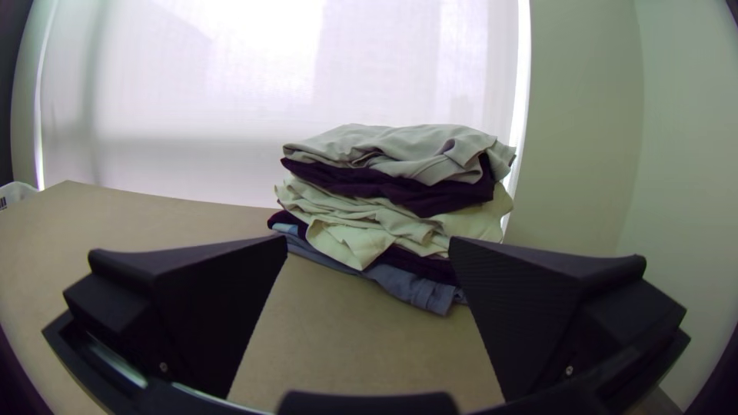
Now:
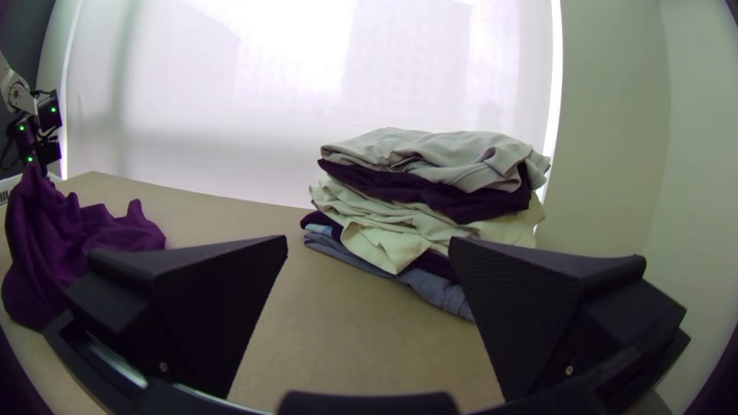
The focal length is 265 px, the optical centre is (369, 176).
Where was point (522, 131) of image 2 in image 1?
[490, 124]
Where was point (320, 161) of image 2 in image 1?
[283, 160]
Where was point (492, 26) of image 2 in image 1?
[458, 20]
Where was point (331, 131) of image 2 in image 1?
[300, 129]
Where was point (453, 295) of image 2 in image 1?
[420, 289]
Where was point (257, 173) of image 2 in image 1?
[225, 175]
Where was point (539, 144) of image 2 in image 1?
[505, 135]
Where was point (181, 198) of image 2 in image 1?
[152, 204]
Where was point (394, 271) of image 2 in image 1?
[360, 267]
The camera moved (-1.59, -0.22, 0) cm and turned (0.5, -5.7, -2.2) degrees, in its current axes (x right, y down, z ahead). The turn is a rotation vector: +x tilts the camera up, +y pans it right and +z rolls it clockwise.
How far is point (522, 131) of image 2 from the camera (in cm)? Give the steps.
In image 1: (490, 124)
Lens distortion: too large to triangulate
Depth ≈ 61.3 cm
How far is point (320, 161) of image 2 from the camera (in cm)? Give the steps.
In image 1: (283, 160)
Lens distortion: small
Corrected for the turn = (283, 160) rotated by (-0.5, 5.7, 2.2) degrees = (312, 160)
Parallax in x = 312 - 320 = -8 px, too small to triangulate
Depth ≈ 38.5 cm
